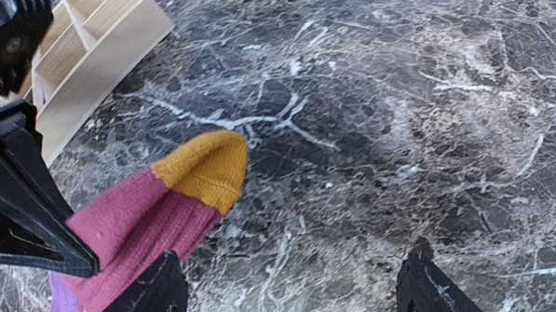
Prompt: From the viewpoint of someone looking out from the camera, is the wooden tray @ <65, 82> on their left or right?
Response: left

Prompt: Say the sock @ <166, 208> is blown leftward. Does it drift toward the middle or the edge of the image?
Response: the edge

